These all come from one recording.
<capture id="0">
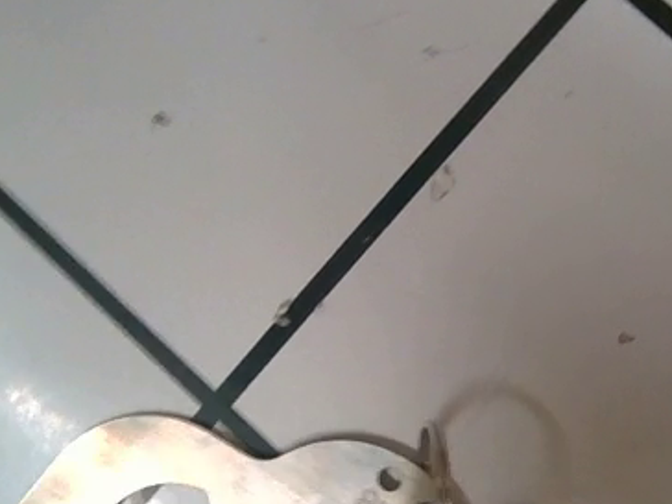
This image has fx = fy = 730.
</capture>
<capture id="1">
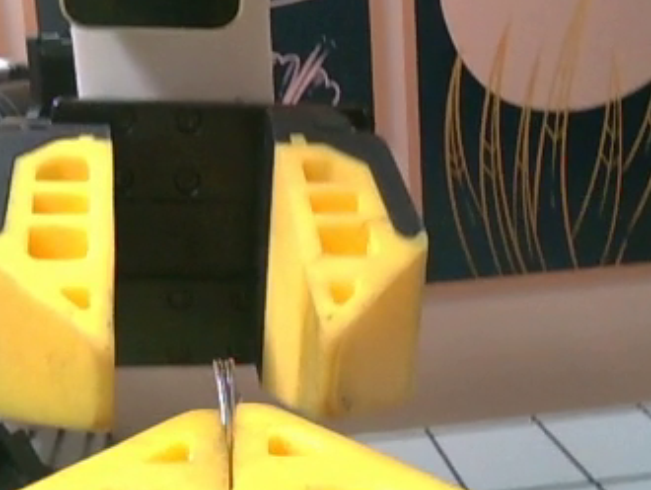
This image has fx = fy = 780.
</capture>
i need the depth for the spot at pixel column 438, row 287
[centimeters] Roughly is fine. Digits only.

81

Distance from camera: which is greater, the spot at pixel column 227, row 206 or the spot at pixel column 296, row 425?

spot at pixel column 227, row 206

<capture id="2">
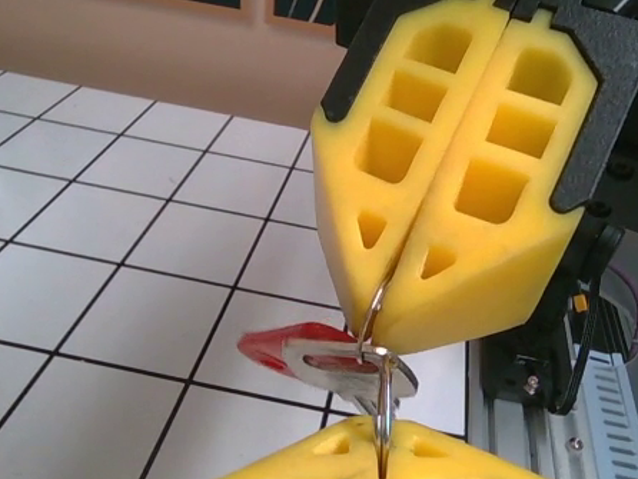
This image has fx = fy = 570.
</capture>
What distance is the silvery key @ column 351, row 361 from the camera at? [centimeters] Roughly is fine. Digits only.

10

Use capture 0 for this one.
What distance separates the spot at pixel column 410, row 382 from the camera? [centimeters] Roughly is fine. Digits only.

12

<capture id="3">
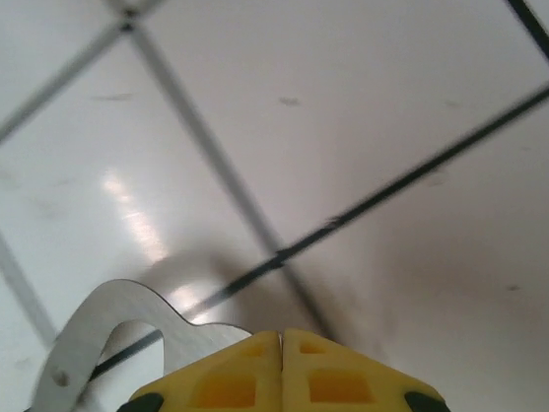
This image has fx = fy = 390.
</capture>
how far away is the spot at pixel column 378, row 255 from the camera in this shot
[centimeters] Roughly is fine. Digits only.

12

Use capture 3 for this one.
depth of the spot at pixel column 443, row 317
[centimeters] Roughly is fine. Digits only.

12

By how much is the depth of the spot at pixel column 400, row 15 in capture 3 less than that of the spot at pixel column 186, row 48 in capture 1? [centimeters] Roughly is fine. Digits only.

7

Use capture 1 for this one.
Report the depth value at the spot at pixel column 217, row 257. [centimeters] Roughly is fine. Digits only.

20

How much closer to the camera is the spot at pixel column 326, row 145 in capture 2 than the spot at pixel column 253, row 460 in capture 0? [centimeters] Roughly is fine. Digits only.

3

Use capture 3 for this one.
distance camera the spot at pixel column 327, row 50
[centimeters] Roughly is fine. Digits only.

12

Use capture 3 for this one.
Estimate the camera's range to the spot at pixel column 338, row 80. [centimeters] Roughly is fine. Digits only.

12

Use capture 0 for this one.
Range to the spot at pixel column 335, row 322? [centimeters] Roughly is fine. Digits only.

13

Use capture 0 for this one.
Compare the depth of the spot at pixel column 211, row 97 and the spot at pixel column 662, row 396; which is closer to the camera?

spot at pixel column 662, row 396

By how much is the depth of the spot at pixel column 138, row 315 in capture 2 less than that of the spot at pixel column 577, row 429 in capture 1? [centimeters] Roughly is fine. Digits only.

29

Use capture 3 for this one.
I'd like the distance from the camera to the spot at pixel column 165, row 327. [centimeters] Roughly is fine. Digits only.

13

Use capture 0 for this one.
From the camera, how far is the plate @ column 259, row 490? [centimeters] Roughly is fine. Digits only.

13

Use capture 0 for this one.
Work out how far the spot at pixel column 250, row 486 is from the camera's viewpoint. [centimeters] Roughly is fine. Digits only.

13

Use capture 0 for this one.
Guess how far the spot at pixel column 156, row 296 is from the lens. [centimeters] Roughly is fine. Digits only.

14

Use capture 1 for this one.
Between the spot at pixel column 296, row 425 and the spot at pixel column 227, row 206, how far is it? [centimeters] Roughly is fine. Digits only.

11

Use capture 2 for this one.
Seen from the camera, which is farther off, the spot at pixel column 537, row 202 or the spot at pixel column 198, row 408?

spot at pixel column 198, row 408

